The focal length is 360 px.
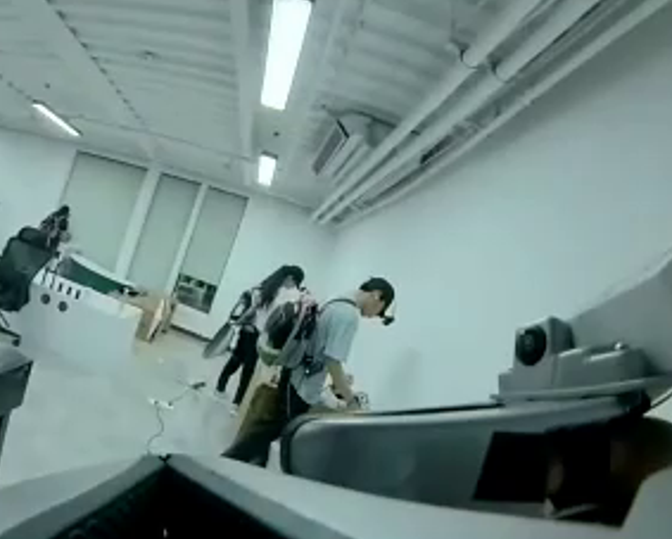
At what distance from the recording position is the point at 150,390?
280.3cm

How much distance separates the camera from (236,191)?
433.7 centimetres

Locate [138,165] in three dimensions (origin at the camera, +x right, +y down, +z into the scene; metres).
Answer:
(-2.295, -1.350, 3.846)

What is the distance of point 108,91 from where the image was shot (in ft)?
10.248

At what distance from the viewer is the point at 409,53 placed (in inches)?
87.90

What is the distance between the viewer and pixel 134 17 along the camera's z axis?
81.72 inches

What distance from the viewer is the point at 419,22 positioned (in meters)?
1.951

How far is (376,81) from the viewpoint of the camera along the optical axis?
2609 mm

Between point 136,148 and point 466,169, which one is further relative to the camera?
point 136,148

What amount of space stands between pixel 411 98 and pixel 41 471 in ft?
11.072

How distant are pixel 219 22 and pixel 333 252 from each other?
307.7 cm

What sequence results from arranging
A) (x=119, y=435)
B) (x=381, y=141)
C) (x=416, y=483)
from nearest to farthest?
(x=416, y=483)
(x=119, y=435)
(x=381, y=141)

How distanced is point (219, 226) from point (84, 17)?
271.9 cm

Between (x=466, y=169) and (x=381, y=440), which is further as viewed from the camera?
(x=466, y=169)

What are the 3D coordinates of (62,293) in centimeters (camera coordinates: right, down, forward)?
(-236.4, 20.4, 252.9)

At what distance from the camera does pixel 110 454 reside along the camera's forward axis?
1.656 meters

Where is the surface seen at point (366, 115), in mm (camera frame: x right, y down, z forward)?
(317, -1281, 3093)

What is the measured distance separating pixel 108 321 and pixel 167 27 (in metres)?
2.554

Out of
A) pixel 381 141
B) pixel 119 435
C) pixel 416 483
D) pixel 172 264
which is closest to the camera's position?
pixel 416 483

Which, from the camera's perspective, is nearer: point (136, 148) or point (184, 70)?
point (184, 70)

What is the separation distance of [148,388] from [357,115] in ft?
9.957

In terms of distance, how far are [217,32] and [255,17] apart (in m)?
0.531

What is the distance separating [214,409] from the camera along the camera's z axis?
10.050ft
